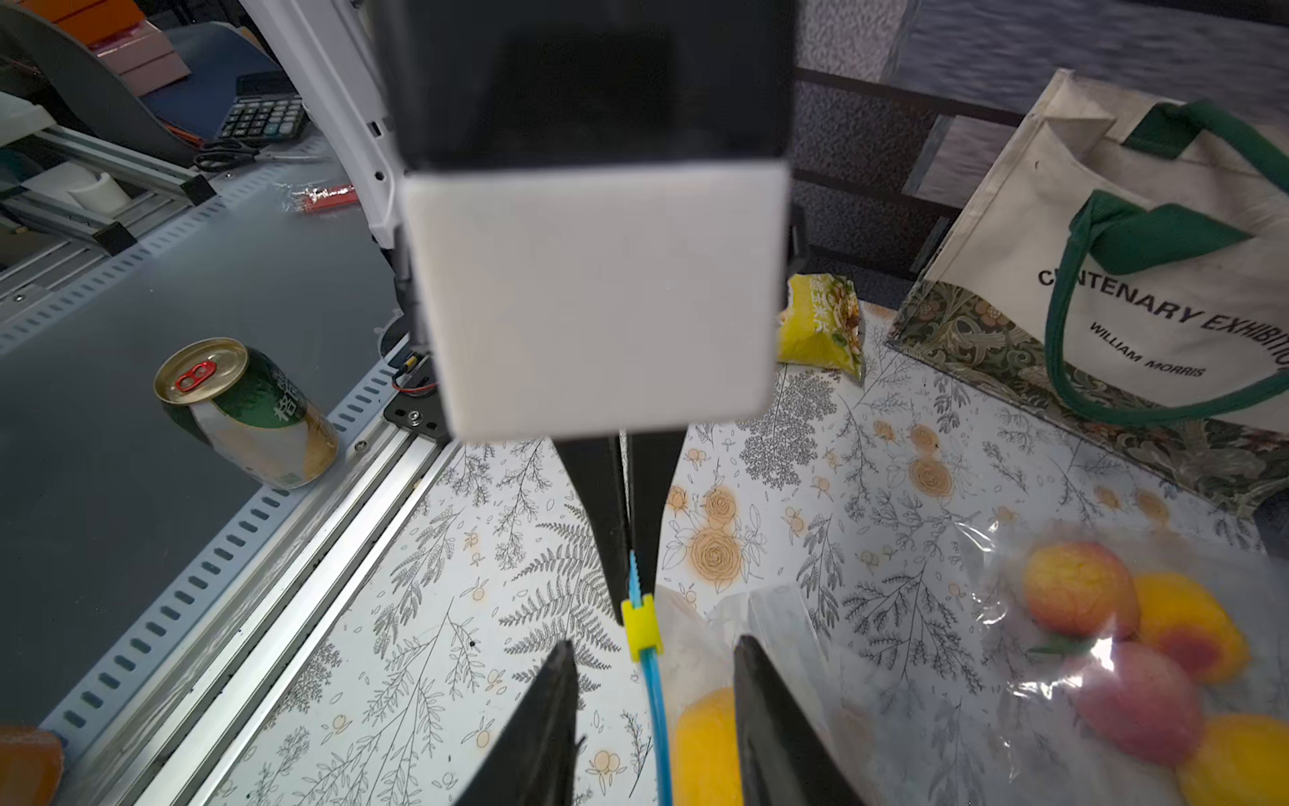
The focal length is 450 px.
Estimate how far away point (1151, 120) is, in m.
0.339
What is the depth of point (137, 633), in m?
0.321
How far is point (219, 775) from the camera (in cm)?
28.3
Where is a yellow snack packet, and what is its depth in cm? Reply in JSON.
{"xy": [821, 323], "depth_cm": 46.4}
